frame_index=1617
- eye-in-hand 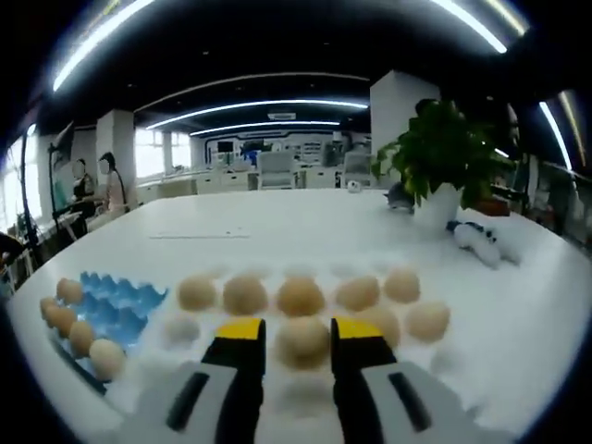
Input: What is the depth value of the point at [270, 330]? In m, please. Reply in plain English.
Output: 0.14 m or so.
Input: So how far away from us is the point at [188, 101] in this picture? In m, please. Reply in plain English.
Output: 3.28 m or so.
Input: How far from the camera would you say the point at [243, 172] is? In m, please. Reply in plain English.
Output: Its depth is about 2.38 m.
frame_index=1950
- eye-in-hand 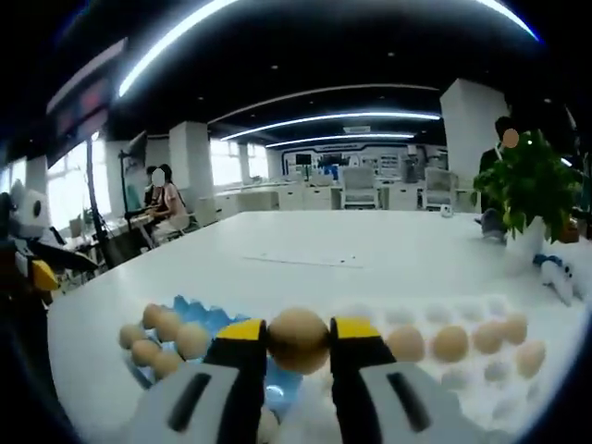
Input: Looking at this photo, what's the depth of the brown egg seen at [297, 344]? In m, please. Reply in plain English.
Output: Around 0.09 m.
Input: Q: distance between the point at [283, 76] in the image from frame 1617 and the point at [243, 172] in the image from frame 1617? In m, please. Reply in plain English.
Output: Straight line: 2.29 m.
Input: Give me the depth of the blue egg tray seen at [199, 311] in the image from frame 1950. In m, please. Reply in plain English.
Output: Depth: 0.24 m.
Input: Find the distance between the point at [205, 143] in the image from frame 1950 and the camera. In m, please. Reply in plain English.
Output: About 3.92 m.
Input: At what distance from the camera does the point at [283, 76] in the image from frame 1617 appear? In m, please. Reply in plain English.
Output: Roughly 2.87 m.
